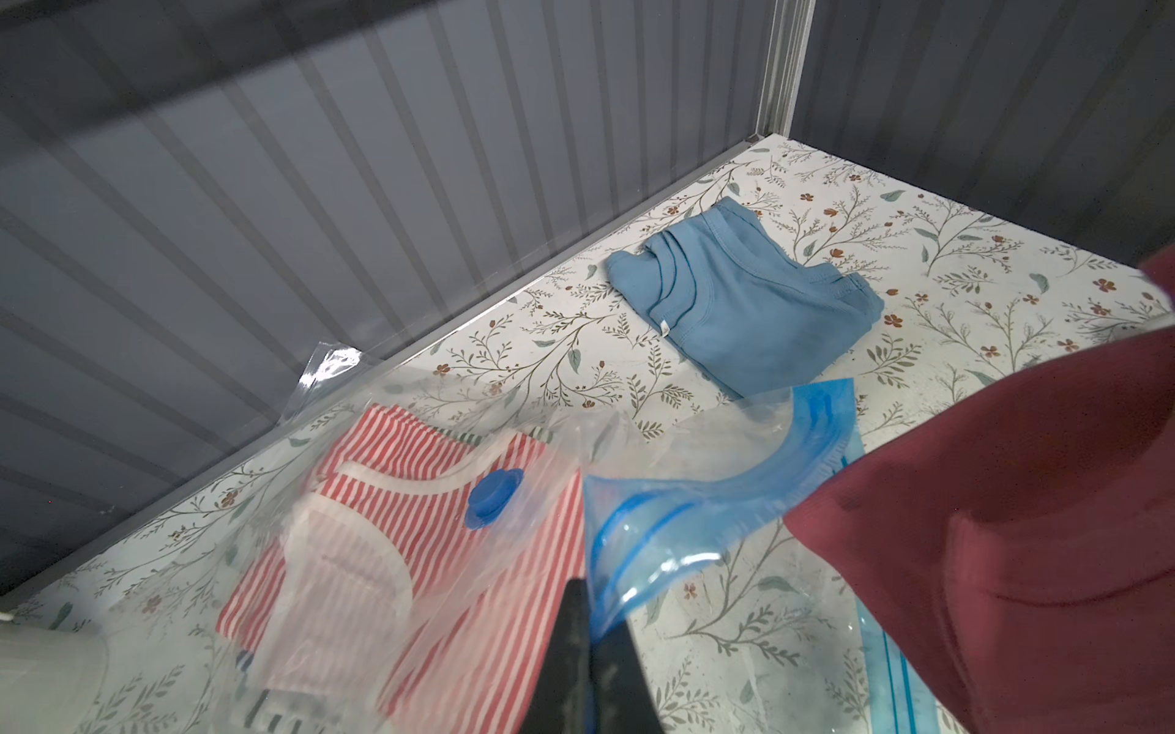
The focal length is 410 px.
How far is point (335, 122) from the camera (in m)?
0.361
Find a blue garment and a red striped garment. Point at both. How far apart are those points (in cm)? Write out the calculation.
Blue garment: pixel (760, 317), depth: about 41.9 cm
Red striped garment: pixel (462, 676), depth: about 26.6 cm
Offset in the image plane: about 34.8 cm
Depth offset = 41.9 - 26.6 = 15.3 cm
Distance = sqrt(offset in the image plane^2 + depth offset^2) = sqrt(34.8^2 + 15.3^2) = 38.0 cm
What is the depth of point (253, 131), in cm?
33.5
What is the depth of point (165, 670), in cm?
32.9
